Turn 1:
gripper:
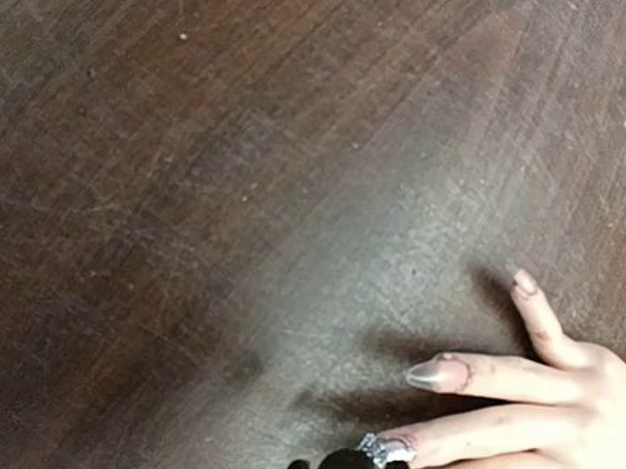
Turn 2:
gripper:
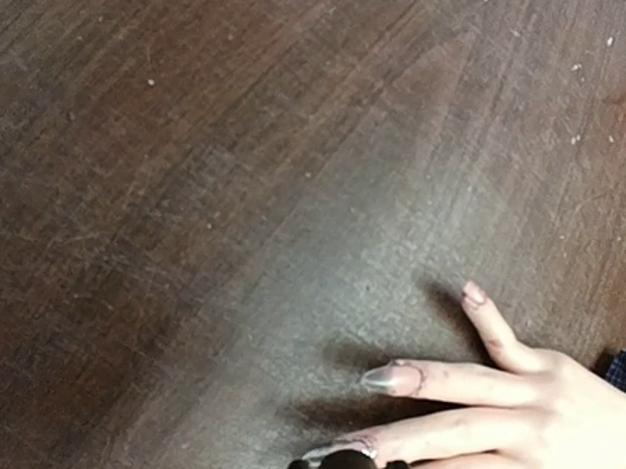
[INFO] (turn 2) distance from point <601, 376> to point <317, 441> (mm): 181
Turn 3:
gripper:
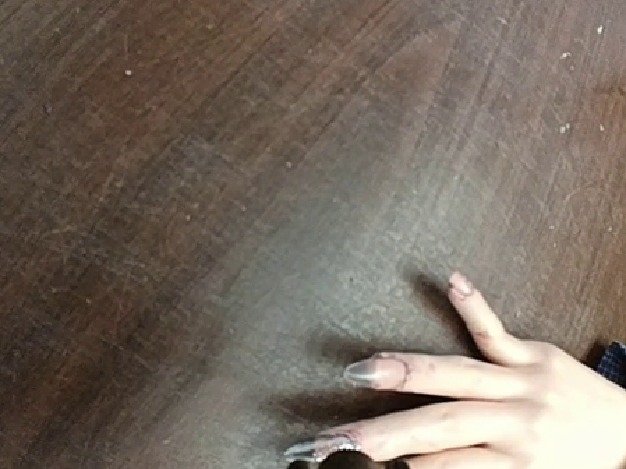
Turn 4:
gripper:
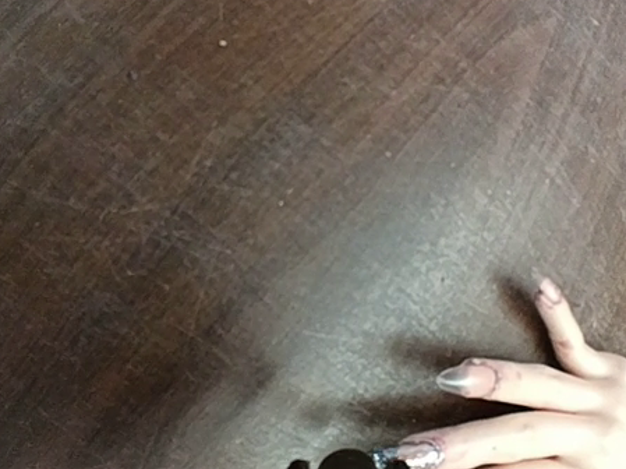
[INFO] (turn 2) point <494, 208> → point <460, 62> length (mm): 68
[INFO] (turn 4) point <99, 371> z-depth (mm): 118
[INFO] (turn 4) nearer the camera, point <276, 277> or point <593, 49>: point <276, 277>
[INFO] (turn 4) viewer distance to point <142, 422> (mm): 122
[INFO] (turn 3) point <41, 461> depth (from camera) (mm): 119
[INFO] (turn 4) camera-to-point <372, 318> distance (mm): 146
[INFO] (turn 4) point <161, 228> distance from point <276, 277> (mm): 36
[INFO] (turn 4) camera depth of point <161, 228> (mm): 125
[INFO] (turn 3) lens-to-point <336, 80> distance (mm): 168
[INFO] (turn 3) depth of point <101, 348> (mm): 130
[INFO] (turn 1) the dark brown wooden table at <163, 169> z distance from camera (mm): 124
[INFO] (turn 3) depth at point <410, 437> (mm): 144
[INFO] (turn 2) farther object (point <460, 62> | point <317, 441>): point <460, 62>
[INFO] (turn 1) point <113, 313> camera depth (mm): 120
